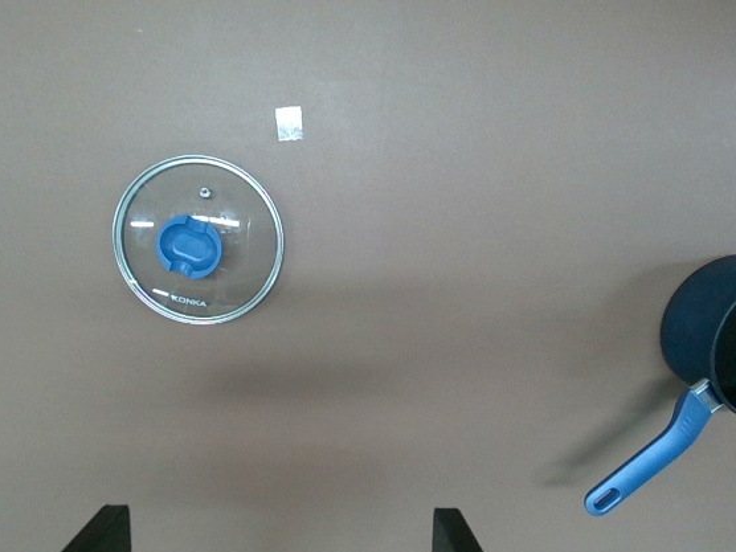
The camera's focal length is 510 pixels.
**Question:** If a box is put right beside the handle on its right-hand side in the picture, is it horizontally closer to the lid than the handle is?
**Answer:** No

**Question:** Turn this photo 90° to the right: does the lid end up below or above the handle?
**Answer:** Above

